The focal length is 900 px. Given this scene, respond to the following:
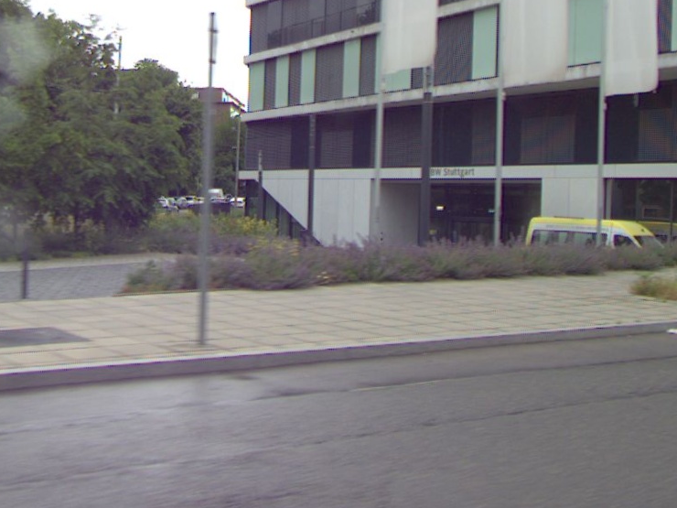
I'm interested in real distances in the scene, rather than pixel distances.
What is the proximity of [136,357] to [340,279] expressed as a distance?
6910mm

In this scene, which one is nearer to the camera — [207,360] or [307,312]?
[207,360]

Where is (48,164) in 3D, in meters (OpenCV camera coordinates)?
(-6.78, -2.00, 20.34)

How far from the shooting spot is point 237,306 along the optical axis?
11.8 m

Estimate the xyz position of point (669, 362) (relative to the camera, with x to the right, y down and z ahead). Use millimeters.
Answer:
(3168, 999, 10037)

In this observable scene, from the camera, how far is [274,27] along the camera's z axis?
55.4 m

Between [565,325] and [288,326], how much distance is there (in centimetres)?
327

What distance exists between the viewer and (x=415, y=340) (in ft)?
32.3

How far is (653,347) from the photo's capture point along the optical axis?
1093 centimetres

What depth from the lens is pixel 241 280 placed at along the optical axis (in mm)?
13359

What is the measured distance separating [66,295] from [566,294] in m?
7.48

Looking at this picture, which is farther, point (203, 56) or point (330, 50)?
point (330, 50)

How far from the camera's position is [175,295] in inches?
496

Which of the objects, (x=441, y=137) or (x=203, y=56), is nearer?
(x=203, y=56)

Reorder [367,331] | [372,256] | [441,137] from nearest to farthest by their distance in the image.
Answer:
[367,331] → [372,256] → [441,137]

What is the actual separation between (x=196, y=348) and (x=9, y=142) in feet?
42.8

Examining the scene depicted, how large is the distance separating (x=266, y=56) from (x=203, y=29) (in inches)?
1921

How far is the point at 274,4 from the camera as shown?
55393mm

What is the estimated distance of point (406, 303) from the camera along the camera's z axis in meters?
12.8

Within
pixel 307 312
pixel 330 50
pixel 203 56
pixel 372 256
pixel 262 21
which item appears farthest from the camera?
pixel 262 21

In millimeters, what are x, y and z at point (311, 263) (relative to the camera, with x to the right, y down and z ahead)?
(-484, 137, 14992)

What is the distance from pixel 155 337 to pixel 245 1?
51697mm

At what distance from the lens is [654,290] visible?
15036 mm
